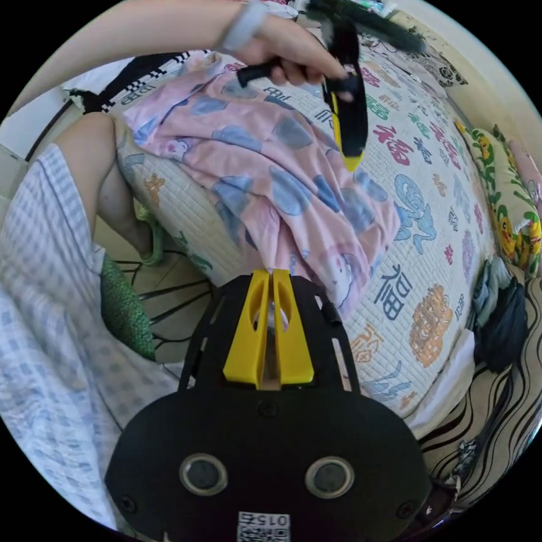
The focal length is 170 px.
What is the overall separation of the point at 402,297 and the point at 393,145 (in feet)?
1.182

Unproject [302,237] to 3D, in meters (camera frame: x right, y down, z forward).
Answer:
(0.037, -0.039, 0.204)

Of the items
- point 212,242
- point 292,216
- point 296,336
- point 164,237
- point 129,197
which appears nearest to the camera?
point 296,336

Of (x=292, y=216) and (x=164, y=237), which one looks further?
(x=164, y=237)

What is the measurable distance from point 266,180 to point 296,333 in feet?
0.658

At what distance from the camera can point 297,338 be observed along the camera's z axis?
0.237 ft

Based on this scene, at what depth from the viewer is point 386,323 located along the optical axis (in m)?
0.271

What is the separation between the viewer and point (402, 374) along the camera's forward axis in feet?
0.911

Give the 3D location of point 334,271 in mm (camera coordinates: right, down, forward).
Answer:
(77, 0, 205)

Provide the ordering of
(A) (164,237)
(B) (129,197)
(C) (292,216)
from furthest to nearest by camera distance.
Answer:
(A) (164,237) → (B) (129,197) → (C) (292,216)

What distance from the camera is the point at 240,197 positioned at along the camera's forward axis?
0.215 metres

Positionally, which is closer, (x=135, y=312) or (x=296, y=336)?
(x=296, y=336)

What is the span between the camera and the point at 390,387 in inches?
10.79

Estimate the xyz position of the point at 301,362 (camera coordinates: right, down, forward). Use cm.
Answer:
(1.2, 3.6, 6.3)

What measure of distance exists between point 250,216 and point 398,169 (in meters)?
0.363

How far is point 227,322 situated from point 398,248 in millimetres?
339

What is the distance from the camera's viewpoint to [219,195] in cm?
21.9

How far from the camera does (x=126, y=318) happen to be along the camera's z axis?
216 millimetres

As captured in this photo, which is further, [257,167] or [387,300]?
[387,300]

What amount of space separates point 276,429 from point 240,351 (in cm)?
3.4

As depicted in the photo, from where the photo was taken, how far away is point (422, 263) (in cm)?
29.4

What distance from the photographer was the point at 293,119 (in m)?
0.229

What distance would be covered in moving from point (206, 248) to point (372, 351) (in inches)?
13.25
